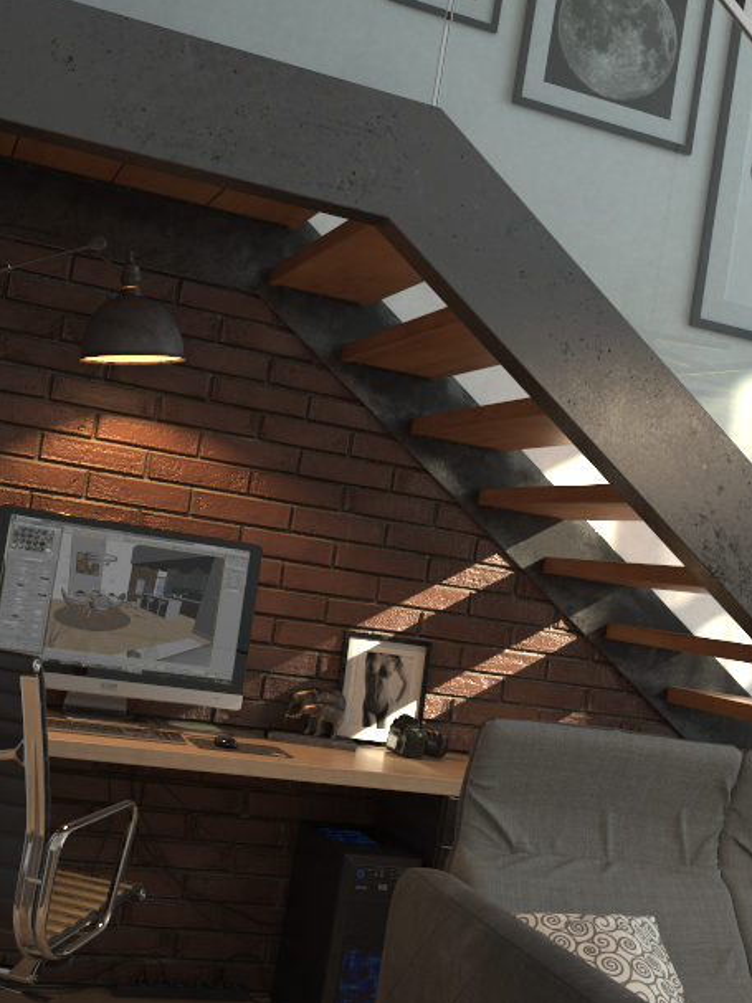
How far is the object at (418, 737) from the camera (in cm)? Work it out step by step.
Edge pixels: (389, 727), (443, 756)
Real size ≈ 17.8 cm
Size in pixels = √((443 − 389)² + (756 − 727)²) = 61 px
Focal length ≈ 1470 px
Distance = focal length × real size / size in pixels = 1470 × 17.8 / 61 = 429.0 cm
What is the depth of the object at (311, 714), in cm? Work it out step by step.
Edge pixels: (267, 732), (356, 742)
Real size ≈ 25.4 cm
Size in pixels = √((356 − 267)² + (742 − 732)²) = 90 px
Distance = focal length × real size / size in pixels = 1470 × 25.4 / 90 = 414.9 cm
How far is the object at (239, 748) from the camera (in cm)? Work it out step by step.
Edge pixels: (191, 742), (286, 752)
Real size ≈ 25.0 cm
Size in pixels = √((286 − 191)² + (752 − 742)²) = 96 px
Distance = focal length × real size / size in pixels = 1470 × 25.0 / 96 = 382.8 cm
